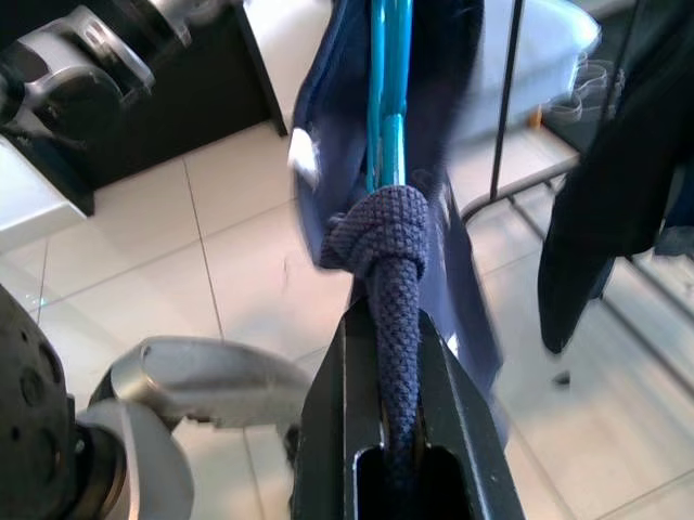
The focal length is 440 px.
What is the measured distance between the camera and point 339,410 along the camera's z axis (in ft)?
0.22

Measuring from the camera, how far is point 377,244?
0.08m

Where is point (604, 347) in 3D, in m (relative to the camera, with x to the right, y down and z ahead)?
(0.542, 0.199, 0.930)

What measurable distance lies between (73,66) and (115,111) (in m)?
0.04

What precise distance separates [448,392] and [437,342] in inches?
0.48

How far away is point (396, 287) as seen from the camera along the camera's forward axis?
7.6 centimetres

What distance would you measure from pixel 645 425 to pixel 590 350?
16.3cm

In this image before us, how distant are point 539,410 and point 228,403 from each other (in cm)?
68.7

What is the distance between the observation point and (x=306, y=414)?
6.9 cm

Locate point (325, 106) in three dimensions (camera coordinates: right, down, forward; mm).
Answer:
(-7, -47, 142)

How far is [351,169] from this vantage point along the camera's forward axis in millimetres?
142

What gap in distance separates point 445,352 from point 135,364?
399mm

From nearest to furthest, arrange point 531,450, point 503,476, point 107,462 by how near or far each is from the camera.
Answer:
point 503,476, point 107,462, point 531,450

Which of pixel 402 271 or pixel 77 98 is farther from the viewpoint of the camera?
pixel 77 98

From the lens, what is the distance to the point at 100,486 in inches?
10.83

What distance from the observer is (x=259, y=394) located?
1.656 feet

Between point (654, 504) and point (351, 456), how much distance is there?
981mm

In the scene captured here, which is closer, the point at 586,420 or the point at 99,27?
the point at 99,27

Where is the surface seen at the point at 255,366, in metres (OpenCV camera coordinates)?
(-0.105, 0.130, 0.505)

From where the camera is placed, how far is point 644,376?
88.2 centimetres

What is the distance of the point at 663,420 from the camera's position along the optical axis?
2.742 ft

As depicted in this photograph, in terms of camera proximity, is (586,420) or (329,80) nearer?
(329,80)

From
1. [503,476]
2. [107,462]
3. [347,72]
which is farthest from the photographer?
[107,462]
